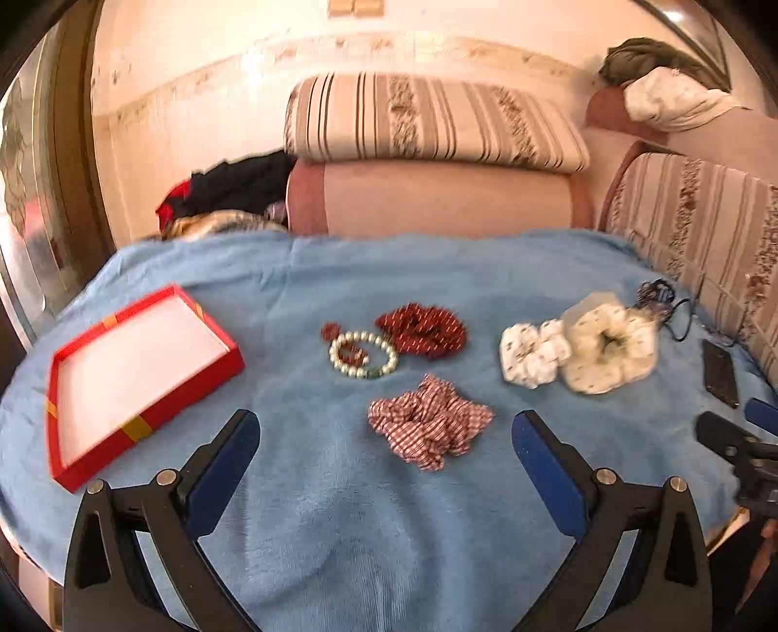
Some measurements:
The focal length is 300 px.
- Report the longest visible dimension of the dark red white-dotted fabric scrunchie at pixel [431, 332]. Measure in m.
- 0.102 meters.
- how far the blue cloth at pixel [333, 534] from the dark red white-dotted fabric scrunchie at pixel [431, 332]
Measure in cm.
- 21.5 centimeters.
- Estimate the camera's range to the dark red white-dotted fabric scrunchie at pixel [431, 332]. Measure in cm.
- 31.0 centimeters.
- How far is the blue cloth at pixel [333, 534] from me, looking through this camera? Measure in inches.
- 6.4 inches.
